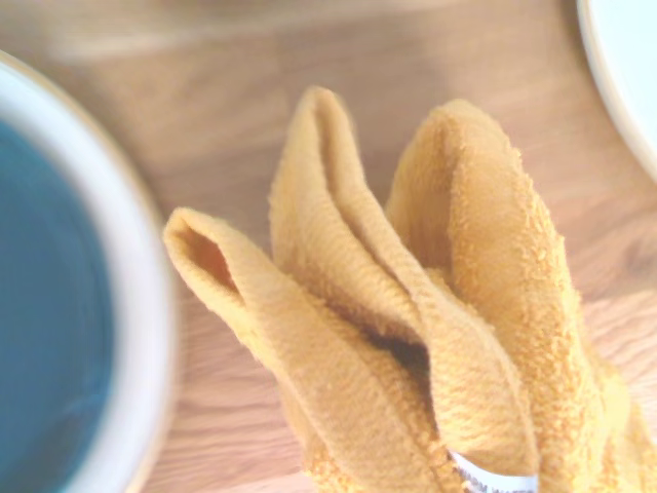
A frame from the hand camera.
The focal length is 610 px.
<question>Camera distance of the spot at (105, 369)? Give it in metres. Just the number.</question>
<answer>0.268</answer>
<question>Quick one: depth of the spot at (283, 30)? Give it in metres. Just the number.</question>
<answer>0.287</answer>
<question>what's the real distance the spot at (187, 401) to the spot at (105, 369)
Give it in metres. Just the number.</question>
<answer>0.039</answer>
<question>dist the spot at (202, 163) to the spot at (283, 30)? Give it in metres. Just the number.</question>
<answer>0.073</answer>
<question>Estimate depth: the spot at (142, 188). Give it in metres. Just the number.</question>
<answer>0.270</answer>
<question>Estimate depth: the spot at (632, 88). Give it in metres. Just the number.</question>
<answer>0.294</answer>
<question>How far off is the spot at (202, 163) from whoever took this picture? Give it in metres. Just the number.</question>
<answer>0.283</answer>
